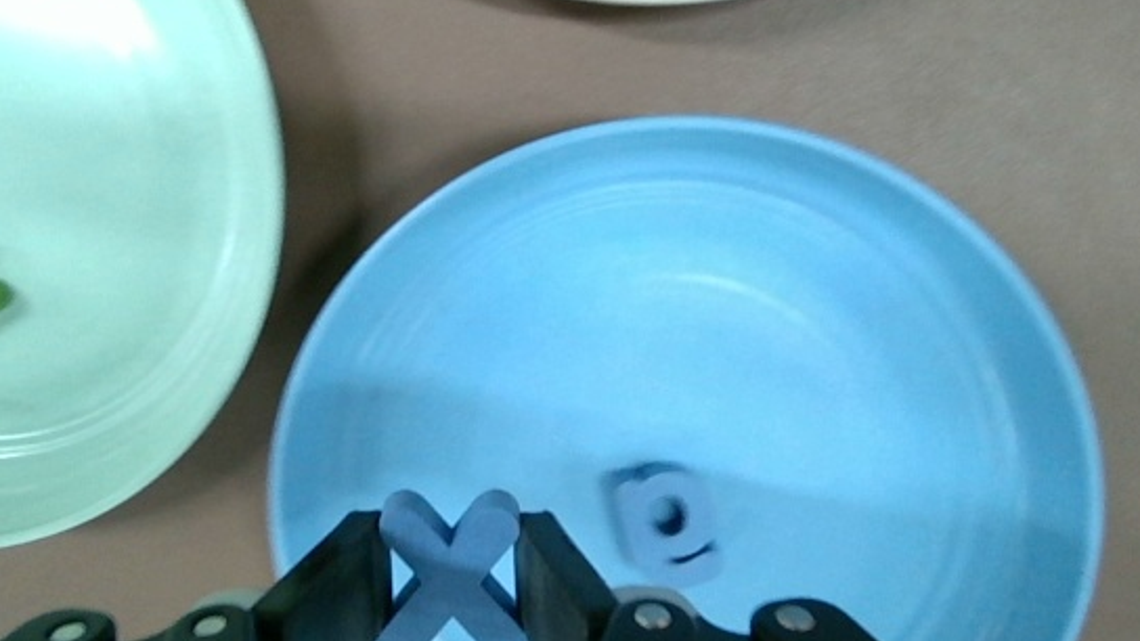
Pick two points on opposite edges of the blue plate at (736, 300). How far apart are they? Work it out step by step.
Actual size: about 18.6 cm
Edge pixels: (332, 298), (1102, 486)
Size in pixels = sqrt((1102 - 332)^2 + (486 - 298)^2) = 793 px
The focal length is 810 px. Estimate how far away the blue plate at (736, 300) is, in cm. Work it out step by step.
Distance = focal length * actual size / size in pixels = 810 * 18.6 / 793 = 19.0 cm
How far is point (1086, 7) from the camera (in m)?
0.199
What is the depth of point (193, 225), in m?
0.217
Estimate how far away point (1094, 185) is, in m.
0.205
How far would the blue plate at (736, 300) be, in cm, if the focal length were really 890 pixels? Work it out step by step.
Distance = focal length * actual size / size in pixels = 890 * 18.6 / 793 = 20.9 cm
